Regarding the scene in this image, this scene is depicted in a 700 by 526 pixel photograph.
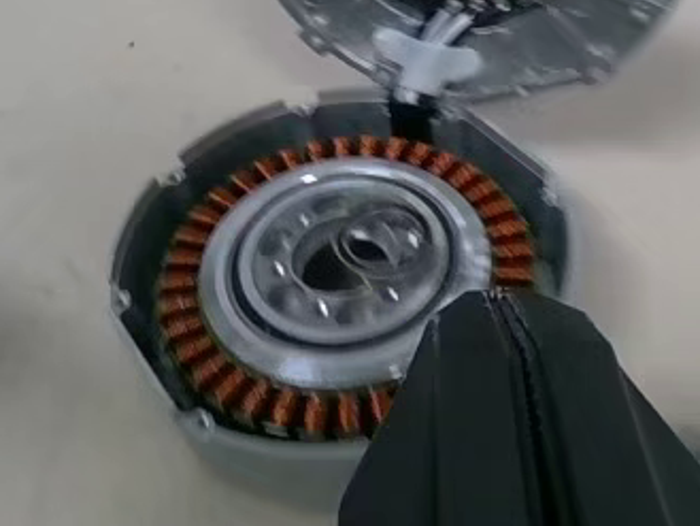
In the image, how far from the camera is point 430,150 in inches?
7.66

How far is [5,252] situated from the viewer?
222 mm

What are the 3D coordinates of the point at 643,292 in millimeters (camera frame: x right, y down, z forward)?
(67, 7, 191)

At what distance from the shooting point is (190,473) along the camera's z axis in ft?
0.578

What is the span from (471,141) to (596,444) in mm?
132

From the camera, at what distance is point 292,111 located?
199mm

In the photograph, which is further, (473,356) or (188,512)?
(188,512)

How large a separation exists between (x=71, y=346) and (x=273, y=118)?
0.232 ft

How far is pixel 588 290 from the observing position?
19.4 centimetres

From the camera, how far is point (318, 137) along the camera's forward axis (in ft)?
0.665

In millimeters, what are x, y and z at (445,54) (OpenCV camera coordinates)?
(21, -46, 183)

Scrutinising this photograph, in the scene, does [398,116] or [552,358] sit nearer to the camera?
[552,358]

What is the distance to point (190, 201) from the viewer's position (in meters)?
0.192

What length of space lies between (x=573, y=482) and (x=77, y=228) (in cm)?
18.5

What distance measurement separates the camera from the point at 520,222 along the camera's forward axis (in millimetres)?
178

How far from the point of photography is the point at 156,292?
17.8 centimetres

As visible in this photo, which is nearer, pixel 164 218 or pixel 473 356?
pixel 473 356

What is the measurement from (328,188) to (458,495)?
5.05 inches

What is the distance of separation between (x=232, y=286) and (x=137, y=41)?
0.431 ft

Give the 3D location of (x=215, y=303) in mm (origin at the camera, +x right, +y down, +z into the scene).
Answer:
(-27, 8, 172)

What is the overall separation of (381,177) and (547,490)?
0.425 ft
